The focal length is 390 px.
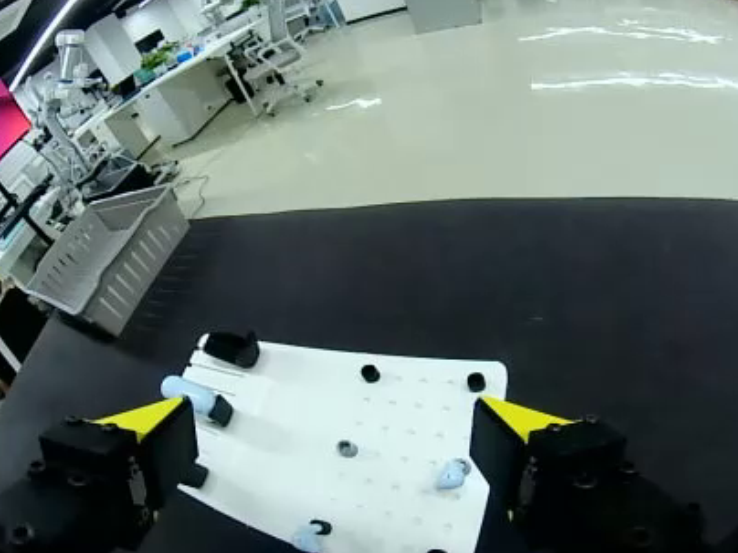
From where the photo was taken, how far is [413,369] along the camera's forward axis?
0.922ft

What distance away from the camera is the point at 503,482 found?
0.087 m

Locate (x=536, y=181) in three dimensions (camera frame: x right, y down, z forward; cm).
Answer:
(67.4, -37.6, 141.9)

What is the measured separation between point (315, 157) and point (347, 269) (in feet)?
6.457

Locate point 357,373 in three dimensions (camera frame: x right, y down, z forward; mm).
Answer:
(-9, 75, 294)

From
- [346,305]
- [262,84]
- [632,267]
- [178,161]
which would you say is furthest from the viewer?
[262,84]

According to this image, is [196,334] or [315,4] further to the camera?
[315,4]

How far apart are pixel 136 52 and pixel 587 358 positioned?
17.931ft

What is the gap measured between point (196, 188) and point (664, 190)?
2.753 m

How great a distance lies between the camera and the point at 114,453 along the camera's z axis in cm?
5.9

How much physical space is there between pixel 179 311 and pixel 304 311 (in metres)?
0.179

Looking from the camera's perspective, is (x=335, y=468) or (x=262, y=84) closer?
(x=335, y=468)

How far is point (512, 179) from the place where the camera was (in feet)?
4.844

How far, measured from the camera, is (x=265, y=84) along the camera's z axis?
11.075 feet

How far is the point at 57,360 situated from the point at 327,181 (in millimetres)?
1654

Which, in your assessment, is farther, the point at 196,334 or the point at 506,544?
the point at 196,334

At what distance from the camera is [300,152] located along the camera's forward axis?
2.300m

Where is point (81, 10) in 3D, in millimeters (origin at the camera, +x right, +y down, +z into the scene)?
(-3597, -3414, 2972)

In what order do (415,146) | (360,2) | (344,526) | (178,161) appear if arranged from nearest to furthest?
(344,526) → (415,146) → (178,161) → (360,2)

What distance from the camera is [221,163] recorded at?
265.8 cm

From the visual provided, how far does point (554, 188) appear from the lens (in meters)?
1.354

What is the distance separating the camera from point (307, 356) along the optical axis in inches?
12.61

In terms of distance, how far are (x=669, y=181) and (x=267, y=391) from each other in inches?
61.77
